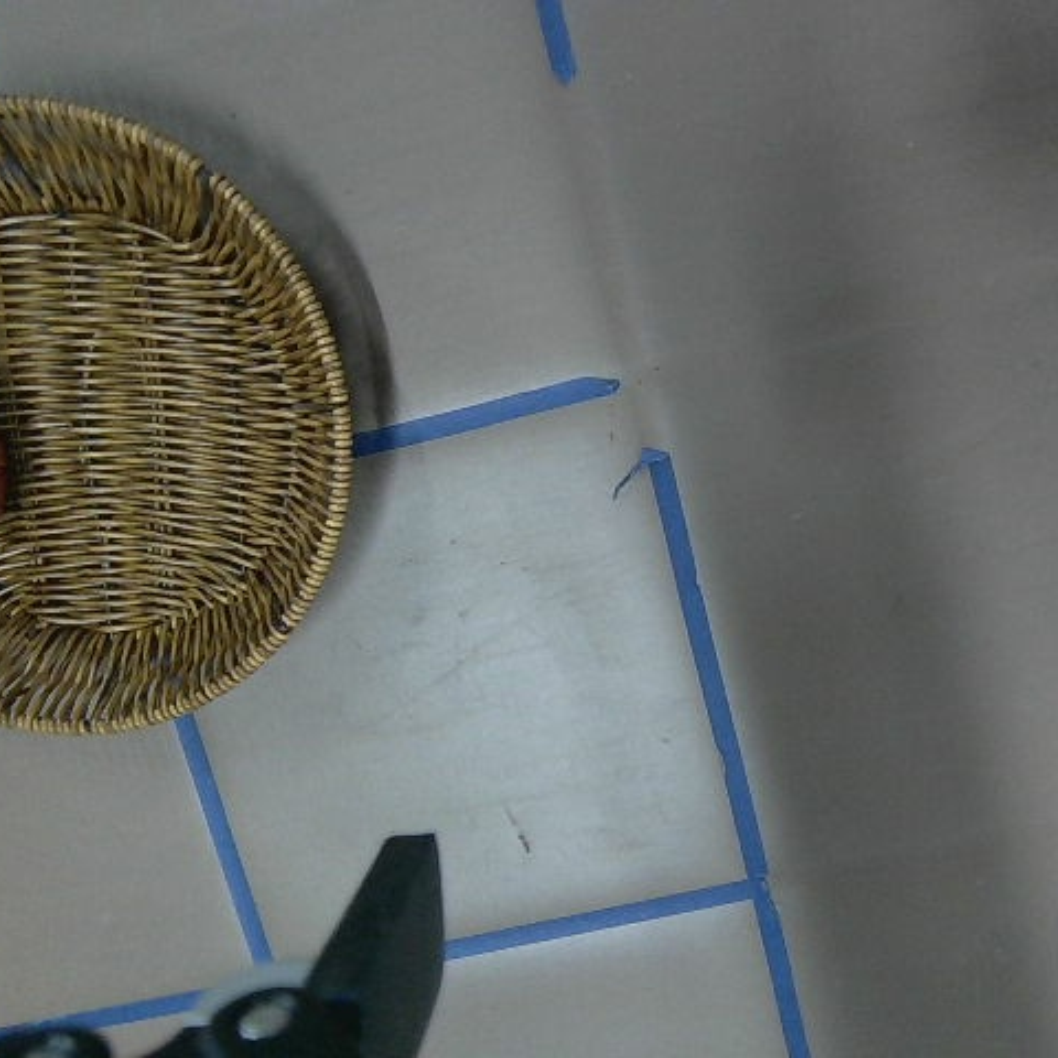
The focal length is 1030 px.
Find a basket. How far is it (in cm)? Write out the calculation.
Location: (157, 439)
Endpoints: (145, 128), (145, 726)
Size in pixels = 726 - 128 = 598 px
Physical size ≈ 23.2 cm
Depth = focal length × physical size / size in pixels = 1030 × 23.2 / 598 = 40.0 cm
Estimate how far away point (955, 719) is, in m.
0.448
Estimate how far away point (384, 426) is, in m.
0.435
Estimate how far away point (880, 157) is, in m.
0.407
